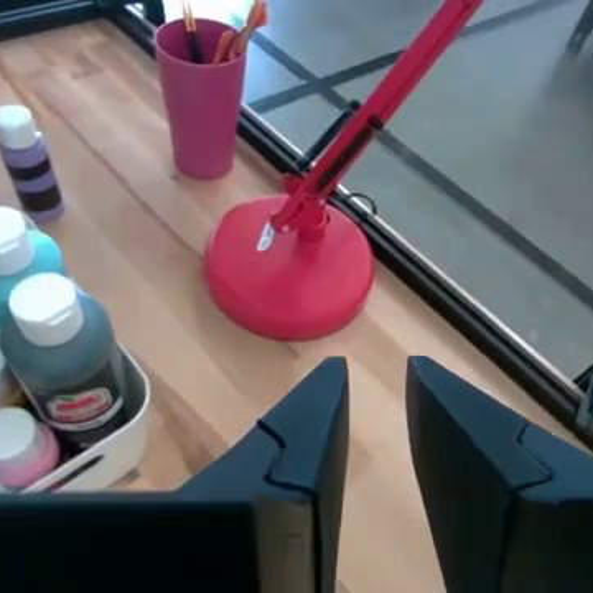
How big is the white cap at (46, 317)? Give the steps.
Real span: about 3.2 cm
Edges: (36, 276), (54, 344)
Span in pixels = sqrt((54 - 36)^2 + (344 - 276)^2) = 70 px
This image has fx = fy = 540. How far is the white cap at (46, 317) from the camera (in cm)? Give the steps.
Distance = focal length * real span / span in pixels = 540 * 3.2 / 70 = 24.7 cm
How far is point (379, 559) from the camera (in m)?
0.35
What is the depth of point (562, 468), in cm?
6.3
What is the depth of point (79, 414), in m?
0.28
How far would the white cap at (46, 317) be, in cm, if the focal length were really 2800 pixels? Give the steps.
Distance = focal length * real span / span in pixels = 2800 * 3.2 / 70 = 128.0 cm
